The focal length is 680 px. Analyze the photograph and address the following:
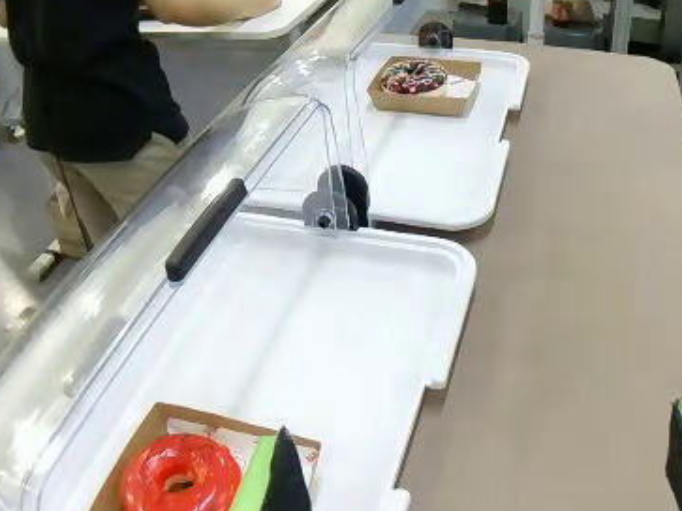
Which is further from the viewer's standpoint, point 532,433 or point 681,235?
point 681,235

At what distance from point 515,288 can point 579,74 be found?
52.0 cm

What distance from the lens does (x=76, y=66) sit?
3.472 ft

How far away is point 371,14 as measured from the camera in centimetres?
71.3

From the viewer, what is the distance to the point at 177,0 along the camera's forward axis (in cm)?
107.5

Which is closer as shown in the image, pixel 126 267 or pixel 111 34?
pixel 126 267

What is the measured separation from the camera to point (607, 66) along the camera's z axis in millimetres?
1012

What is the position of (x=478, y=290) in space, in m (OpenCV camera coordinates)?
(0.130, 0.033, 0.637)

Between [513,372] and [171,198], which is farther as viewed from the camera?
[513,372]

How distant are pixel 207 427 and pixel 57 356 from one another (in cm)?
16.8

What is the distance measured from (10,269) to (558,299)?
2022 mm

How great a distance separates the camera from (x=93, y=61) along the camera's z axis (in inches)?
41.88

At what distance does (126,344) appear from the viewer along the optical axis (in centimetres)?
37.5

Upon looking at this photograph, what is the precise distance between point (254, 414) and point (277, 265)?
18.3 centimetres

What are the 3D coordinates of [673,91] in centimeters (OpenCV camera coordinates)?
(50.6, -25.3, 93.7)

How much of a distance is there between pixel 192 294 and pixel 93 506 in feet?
0.819

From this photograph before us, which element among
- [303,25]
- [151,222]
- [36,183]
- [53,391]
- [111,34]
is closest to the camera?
[53,391]

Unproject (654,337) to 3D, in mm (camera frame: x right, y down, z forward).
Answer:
(281, 76, 567)

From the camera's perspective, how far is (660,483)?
454mm

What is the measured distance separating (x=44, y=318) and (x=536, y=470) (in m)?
0.365

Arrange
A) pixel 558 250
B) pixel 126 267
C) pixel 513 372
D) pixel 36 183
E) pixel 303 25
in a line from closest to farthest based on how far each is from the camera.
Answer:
pixel 126 267
pixel 513 372
pixel 558 250
pixel 303 25
pixel 36 183

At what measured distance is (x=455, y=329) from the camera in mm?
566

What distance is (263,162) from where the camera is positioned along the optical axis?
1.597 feet
